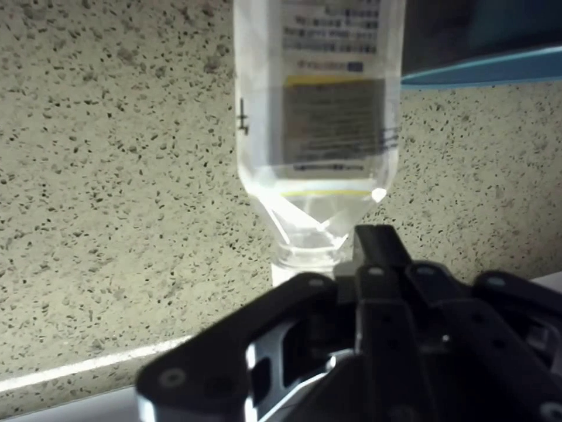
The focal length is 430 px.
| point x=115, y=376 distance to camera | 29.2 cm |
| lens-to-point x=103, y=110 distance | 26.2 cm |
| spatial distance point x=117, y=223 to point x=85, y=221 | 1.8 cm |
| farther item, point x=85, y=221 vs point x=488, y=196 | point x=488, y=196 |
